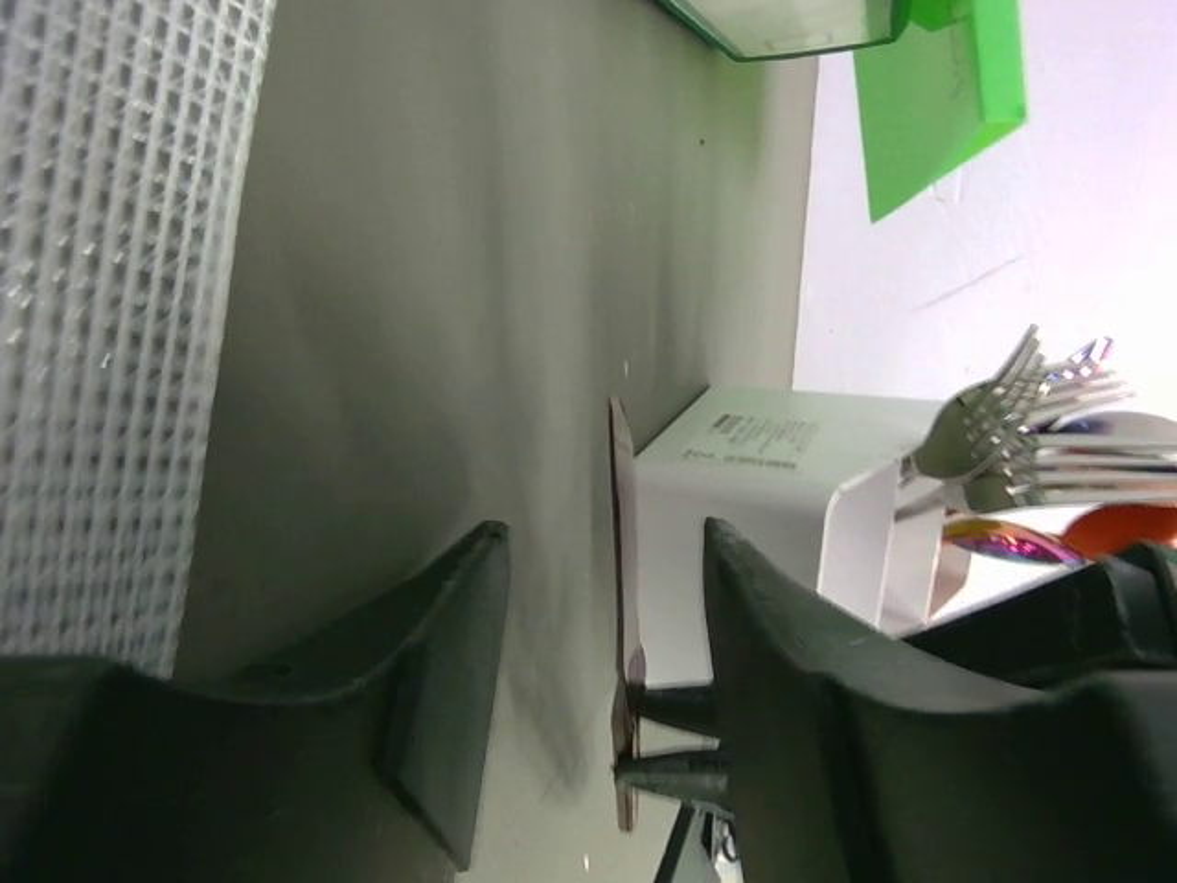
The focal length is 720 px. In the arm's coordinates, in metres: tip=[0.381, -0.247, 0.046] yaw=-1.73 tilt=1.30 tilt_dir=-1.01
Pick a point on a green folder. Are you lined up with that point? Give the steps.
Green folder: at (942, 92)
Where the gripper would land if lowered straight down: (477, 521)
Offset right in the image ~ 0.139 m
Offset up in the image ~ 0.116 m
Image right, in the arm's axes = (cos(yaw), sin(yaw)) = (cos(-1.73), sin(-1.73)) = (-0.159, -0.987)
Image up, in the arm's axes = (-sin(yaw), cos(yaw)) = (0.987, -0.159)
Move = offset right * image right + offset up * image up = 0.139 * (-0.159, -0.987) + 0.116 * (0.987, -0.159) = (0.092, -0.156) m
Goal = tip + move = (0.381, -0.247) + (0.092, -0.156) = (0.473, -0.403) m
Distance to move = sqrt(0.092**2 + (-0.156)**2) = 0.181 m
Lined up (within 0.02 m)? 0.181 >= 0.02, so no
